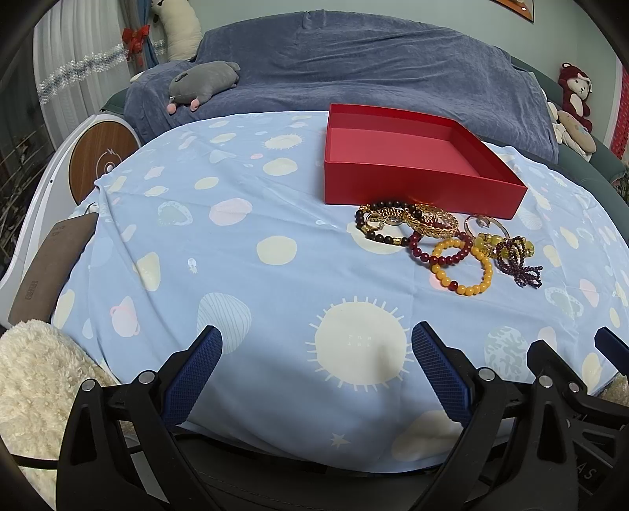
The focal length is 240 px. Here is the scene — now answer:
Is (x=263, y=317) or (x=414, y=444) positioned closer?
(x=414, y=444)

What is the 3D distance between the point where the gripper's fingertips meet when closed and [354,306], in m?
0.045

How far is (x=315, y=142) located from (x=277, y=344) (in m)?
0.320

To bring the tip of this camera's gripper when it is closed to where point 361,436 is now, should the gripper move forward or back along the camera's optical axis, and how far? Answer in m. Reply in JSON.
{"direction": "back", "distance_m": 0.023}

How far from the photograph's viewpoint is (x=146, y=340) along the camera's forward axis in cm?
14.2

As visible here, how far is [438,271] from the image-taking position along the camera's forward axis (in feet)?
0.588

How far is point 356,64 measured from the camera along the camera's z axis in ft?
3.169

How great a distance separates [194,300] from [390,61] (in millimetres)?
1399

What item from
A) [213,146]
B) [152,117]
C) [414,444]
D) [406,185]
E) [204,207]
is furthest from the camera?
[152,117]

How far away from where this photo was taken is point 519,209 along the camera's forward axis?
0.241m

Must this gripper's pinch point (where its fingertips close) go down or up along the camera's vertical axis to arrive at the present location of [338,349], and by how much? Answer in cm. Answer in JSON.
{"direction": "down", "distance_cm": 2.5}

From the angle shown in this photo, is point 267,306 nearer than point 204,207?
Yes

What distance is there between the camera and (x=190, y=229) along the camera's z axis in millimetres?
226

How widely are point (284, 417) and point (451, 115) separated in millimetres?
1129

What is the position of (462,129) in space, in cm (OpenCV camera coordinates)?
(26.0, -22.1, 32.6)

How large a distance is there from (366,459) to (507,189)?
282mm

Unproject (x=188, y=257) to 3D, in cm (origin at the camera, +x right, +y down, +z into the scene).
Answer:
(-11.4, 0.2, 19.9)

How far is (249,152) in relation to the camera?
1.125 ft

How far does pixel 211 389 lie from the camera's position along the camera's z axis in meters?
0.125

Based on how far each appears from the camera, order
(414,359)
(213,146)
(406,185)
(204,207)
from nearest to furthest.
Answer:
(414,359)
(406,185)
(204,207)
(213,146)

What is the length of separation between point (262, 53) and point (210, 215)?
1.419 metres

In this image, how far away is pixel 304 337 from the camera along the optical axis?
0.494 feet

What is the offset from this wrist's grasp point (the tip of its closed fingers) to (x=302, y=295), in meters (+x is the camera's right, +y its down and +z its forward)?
(-0.009, -0.006, 0.043)

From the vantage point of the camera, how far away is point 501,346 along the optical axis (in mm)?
133

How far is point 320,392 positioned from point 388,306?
0.250 ft

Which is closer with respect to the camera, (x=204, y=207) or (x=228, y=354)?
(x=228, y=354)

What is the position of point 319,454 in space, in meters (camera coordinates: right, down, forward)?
(0.002, 0.112, 0.102)
